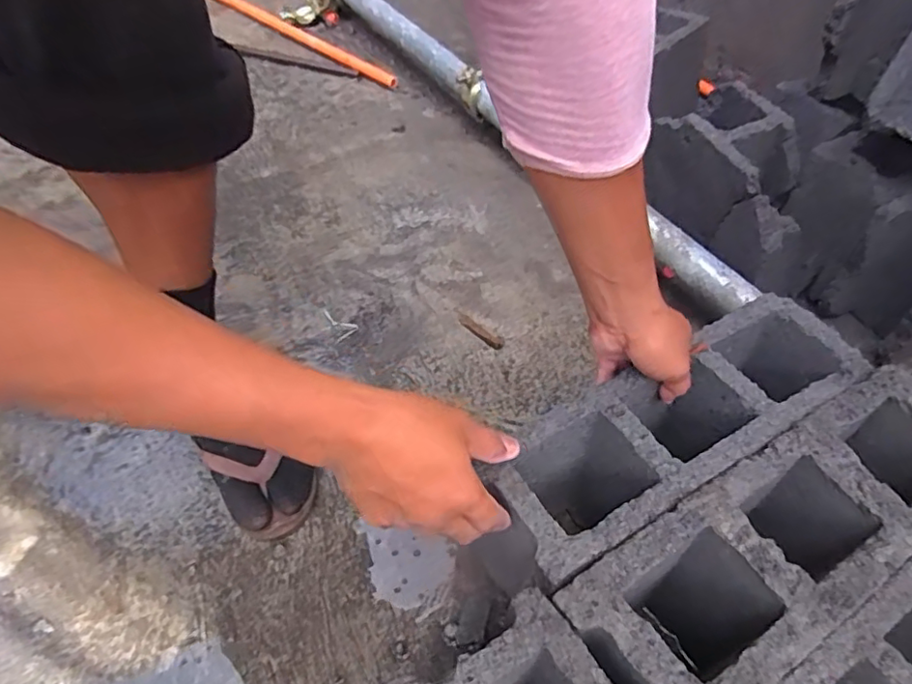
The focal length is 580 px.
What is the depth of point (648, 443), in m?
0.493
